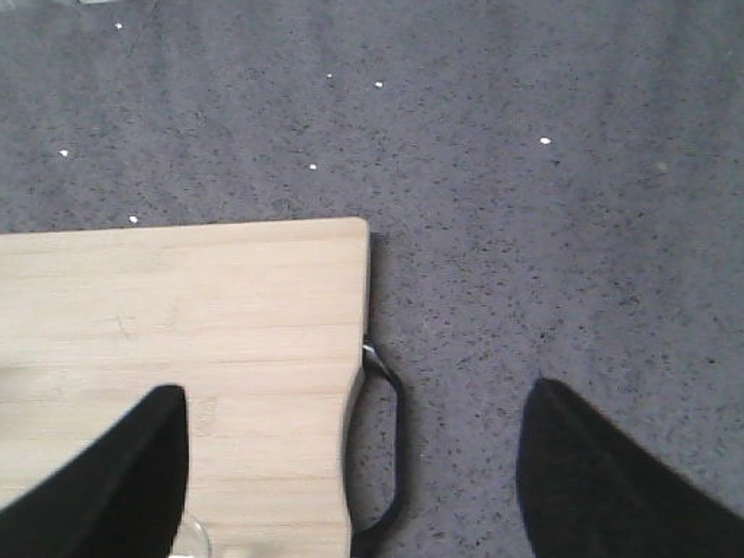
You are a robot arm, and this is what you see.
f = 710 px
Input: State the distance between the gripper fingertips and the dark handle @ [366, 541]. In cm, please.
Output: around 19.2 cm
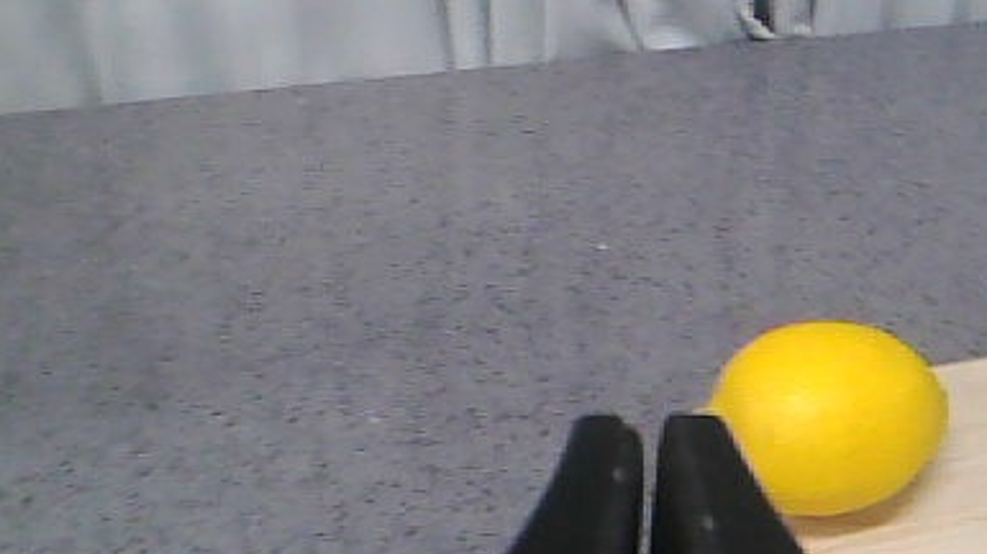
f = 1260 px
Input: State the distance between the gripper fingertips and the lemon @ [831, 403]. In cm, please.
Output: around 31.4 cm
